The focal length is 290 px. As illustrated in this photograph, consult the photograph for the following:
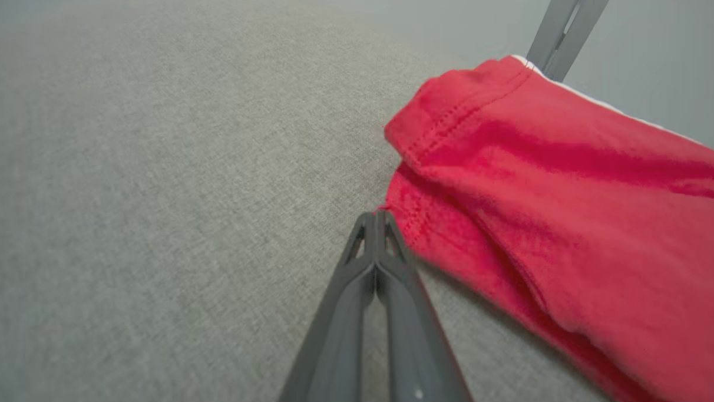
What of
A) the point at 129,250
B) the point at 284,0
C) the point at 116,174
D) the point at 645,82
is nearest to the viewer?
the point at 129,250

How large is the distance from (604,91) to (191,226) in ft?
1.93

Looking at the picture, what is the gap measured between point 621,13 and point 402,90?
420 mm

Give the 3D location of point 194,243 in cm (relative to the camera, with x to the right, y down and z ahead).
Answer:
(-6.7, 1.8, 12.2)

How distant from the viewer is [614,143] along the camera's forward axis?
107 millimetres

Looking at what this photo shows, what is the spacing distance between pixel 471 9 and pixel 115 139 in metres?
0.59

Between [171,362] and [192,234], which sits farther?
[192,234]

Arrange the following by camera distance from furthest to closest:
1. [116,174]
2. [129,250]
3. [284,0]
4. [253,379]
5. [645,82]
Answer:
[645,82], [284,0], [116,174], [129,250], [253,379]

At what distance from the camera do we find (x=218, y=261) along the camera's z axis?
0.12 meters

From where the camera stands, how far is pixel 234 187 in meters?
0.14

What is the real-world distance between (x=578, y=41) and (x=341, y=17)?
0.38m

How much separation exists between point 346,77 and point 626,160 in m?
0.17

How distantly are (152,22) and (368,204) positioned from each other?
29.4cm

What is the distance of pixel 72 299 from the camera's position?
0.11 meters

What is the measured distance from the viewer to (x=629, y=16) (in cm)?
37.2

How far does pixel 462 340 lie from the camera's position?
3.99 inches

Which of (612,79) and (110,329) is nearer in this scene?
(110,329)

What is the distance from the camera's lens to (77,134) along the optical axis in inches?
6.46

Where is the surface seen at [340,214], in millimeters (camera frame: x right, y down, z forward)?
(-7, 7, 133)

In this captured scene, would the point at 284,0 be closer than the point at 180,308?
No

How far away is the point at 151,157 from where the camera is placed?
15.2cm

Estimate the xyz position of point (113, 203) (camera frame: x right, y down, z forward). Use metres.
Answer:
(-0.112, 0.001, 0.134)

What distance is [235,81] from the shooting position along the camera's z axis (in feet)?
0.66
